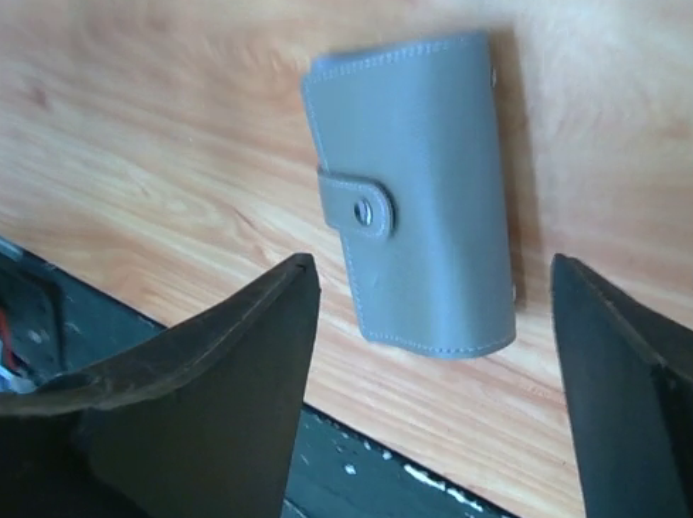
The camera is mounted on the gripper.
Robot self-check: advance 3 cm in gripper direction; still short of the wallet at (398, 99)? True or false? true
